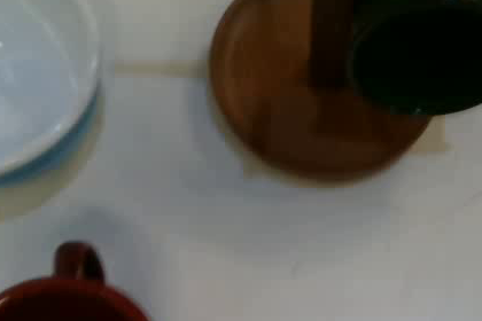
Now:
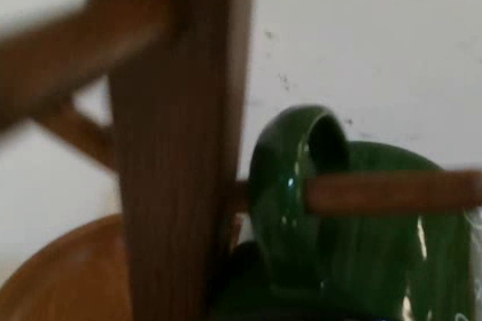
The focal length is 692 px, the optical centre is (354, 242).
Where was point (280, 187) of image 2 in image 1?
out of view
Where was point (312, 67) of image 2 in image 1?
out of view
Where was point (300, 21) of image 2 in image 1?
out of view
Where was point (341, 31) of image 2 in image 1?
out of view
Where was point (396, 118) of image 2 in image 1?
out of view
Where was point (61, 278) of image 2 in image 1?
[240, 29]
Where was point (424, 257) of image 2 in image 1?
out of view
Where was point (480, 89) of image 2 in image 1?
out of view
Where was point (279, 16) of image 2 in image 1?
out of view
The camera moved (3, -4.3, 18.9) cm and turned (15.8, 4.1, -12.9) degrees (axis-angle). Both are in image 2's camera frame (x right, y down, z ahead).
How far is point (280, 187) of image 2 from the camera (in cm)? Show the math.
In image 1: out of view, so can't triangulate
Estimated depth ~ 13.0 cm
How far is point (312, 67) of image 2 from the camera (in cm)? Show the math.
In image 1: out of view, so can't triangulate
Estimated depth ~ 39.1 cm
